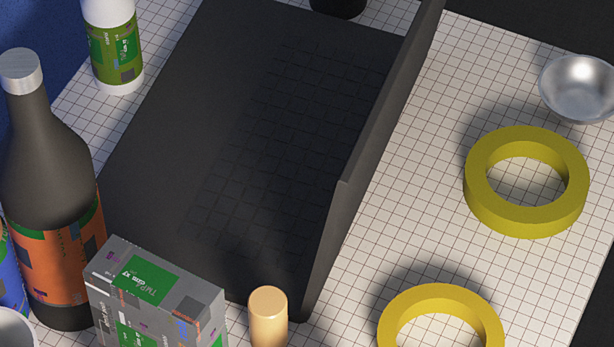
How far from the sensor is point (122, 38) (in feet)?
4.303

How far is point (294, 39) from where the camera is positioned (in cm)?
139.9

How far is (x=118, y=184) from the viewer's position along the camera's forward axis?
1290 mm

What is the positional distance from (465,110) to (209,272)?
0.308 m

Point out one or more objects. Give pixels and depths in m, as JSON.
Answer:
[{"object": "bottle", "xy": [48, 197], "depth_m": 1.059}, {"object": "laptop", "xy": [261, 144], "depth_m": 1.317}]

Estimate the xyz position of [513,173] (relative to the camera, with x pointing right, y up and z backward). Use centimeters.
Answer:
(19.2, 0.0, -131.3)

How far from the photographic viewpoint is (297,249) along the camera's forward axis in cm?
124.5

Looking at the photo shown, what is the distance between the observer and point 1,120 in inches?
61.29

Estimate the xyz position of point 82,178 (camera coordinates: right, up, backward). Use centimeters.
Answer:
(-17.0, -0.4, -107.2)

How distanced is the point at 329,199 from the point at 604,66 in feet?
1.003

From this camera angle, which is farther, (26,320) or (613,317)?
(613,317)

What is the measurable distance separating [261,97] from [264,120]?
0.027 meters

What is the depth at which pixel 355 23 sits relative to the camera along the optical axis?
141.4cm

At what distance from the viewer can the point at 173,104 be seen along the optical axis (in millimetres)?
1348

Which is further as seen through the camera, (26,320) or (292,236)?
(292,236)

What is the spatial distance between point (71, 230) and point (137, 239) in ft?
0.520

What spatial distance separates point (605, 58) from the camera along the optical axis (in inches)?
98.24
